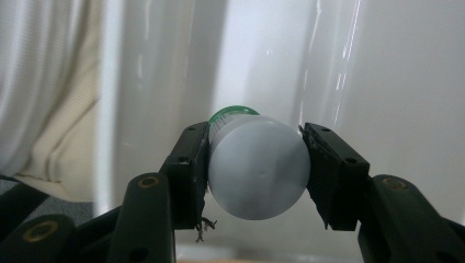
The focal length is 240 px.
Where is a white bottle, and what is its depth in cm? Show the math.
Pixel: (259, 169)
Endpoints: (258, 219), (260, 115)
Size in pixels = sqrt((260 - 258)^2 + (219 - 115)^2) = 104 px
True size ≈ 4.0 cm
Distance = focal length * true size / size in pixels = 240 * 4.0 / 104 = 9.2 cm
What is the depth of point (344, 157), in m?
0.075
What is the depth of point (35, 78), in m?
0.223
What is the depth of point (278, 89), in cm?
22.8
